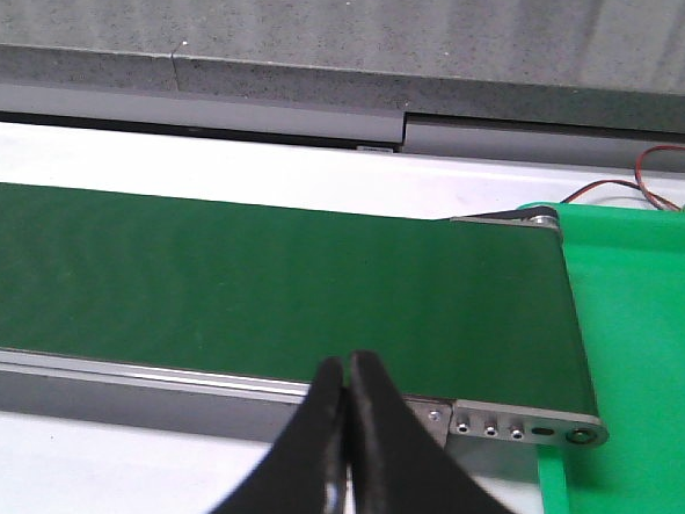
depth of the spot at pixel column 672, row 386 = 396 mm
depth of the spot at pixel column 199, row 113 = 599 mm
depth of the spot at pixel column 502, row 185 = 561 mm
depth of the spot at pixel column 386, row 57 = 548 mm
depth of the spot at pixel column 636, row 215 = 481 mm
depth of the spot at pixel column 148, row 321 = 348 mm
